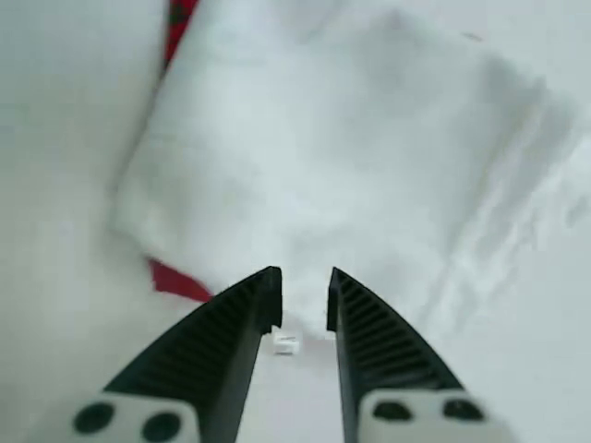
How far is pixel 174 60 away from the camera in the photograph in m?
0.192

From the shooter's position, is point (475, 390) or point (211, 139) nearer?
point (211, 139)

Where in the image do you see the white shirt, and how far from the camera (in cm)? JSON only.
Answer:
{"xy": [323, 138], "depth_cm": 20.5}

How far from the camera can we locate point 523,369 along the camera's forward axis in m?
0.234

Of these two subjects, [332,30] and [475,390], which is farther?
[475,390]

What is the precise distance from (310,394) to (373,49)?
18.0cm

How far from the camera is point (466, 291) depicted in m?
0.223

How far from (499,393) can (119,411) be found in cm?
22.3

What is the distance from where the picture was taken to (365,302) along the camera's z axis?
0.115 m

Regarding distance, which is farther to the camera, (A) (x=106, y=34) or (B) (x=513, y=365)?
(B) (x=513, y=365)

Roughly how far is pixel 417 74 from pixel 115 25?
0.144 meters

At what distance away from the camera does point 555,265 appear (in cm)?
22.9

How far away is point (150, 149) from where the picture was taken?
19.5 centimetres

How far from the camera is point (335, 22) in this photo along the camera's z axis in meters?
0.200

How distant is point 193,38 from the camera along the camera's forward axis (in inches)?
7.56

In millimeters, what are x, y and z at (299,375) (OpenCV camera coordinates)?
(-3, 81, 220)

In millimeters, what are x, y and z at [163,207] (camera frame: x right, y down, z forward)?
(-65, -7, 193)

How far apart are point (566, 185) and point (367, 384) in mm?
197
